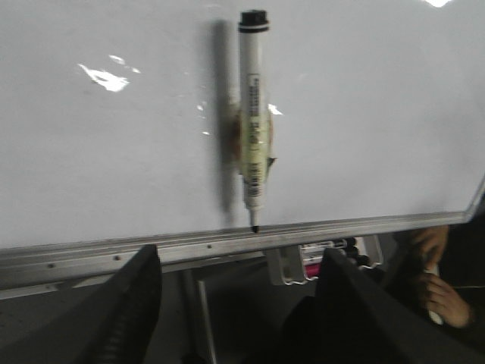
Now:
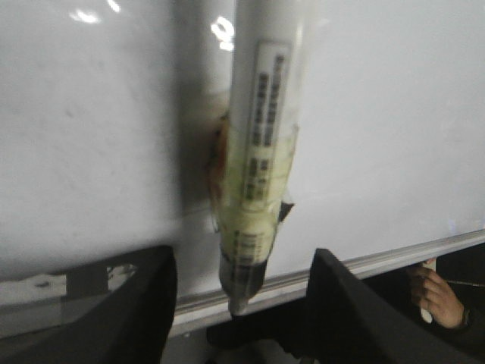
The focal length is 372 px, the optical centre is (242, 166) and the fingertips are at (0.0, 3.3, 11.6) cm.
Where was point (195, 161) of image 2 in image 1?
[225, 139]
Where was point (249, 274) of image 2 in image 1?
[257, 189]
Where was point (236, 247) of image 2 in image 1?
[249, 173]
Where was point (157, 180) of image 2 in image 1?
[209, 147]
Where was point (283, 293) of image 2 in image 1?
[285, 238]
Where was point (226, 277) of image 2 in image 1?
[246, 195]
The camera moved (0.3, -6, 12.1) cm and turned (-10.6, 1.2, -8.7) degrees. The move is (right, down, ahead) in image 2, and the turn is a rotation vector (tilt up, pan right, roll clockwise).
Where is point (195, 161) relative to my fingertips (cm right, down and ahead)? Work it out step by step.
In image 1: (225, 139)
Lens distortion: small
Without the rotation = (225, 139) rotated by (10.6, -1.2, 8.7) degrees = (226, 65)
Disparity in y = 65 - 161 = -96 px
Pixels from centre = 65 - 166 = -101 px
Depth = (focal length · move down - pixels from centre · move ahead) / disparity = (372 · (-6) - (-101) · 12.1) / (-96) = (-2232 - (-1222.1)) / (-96) = -1009.9 / (-96) = 10.5 cm
Right of the camera = (x - centre x) · depth / focal length = (195 - 242) · 10.5 / 372 = -1.3 cm
Down from the camera = (y - centre y) · depth / focal length = (161 - 166) · 10.5 / 372 = -0.1 cm
From the fingertips = (right, down, depth) - fingertips = (-1.3, -0.1, 10.5) - (0.0, 3.3, 11.6) = (-1.3, -3.4, -1.1) cm
Between the fingers? no
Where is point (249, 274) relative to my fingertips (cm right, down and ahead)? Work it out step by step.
In image 1: (257, 189)
Lens distortion: small
Without the rotation = (257, 189) rotated by (10.6, -1.2, 8.7) degrees = (251, 122)
Disparity in y = 122 - 274 = -152 px
Pixels from centre = 122 - 166 = -44 px
Depth = (focal length · move down - pixels from centre · move ahead) / disparity = (372 · (-6) - (-44) · 12.1) / (-152) = (-2232 - (-532.4)) / (-152) = -1699.6 / (-152) = 11.2 cm
Right of the camera = (x - centre x) · depth / focal length = (249 - 242) · 11.2 / 372 = 0.2 cm
Down from the camera = (y - centre y) · depth / focal length = (274 - 166) · 11.2 / 372 = 3.3 cm
From the fingertips = (right, down, depth) - fingertips = (0.2, 3.3, 11.2) - (0.0, 3.3, 11.6) = (0.2, 0.0, -0.4) cm
Between the fingers? yes
